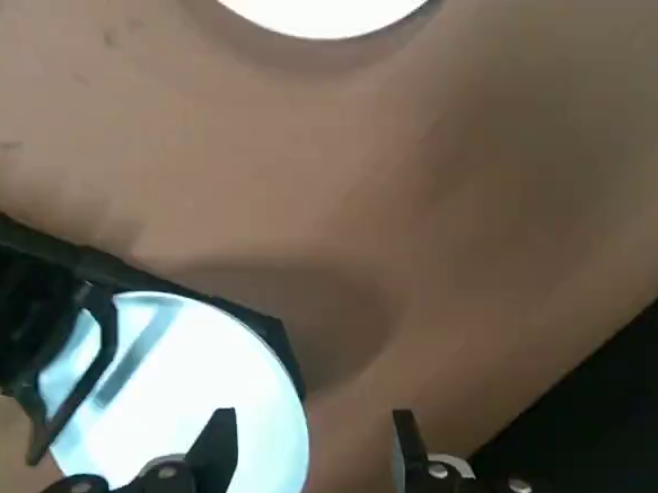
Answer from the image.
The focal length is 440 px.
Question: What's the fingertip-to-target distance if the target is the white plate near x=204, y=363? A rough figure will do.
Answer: 17 cm

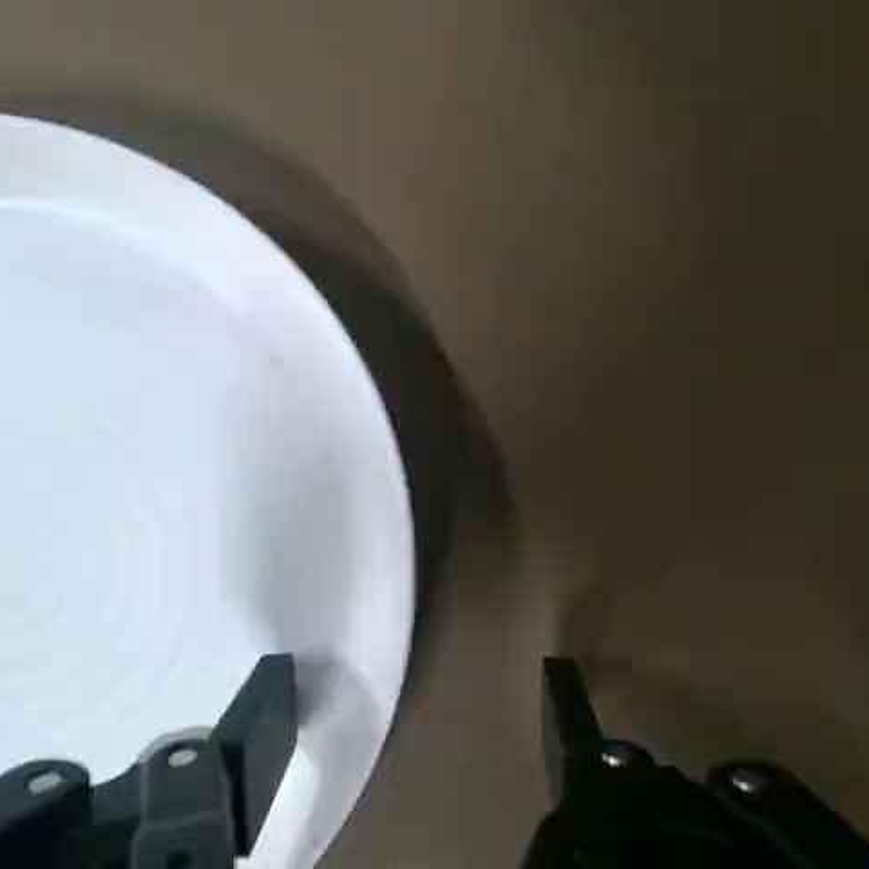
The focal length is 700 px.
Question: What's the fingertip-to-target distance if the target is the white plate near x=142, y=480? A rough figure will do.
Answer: 8 cm

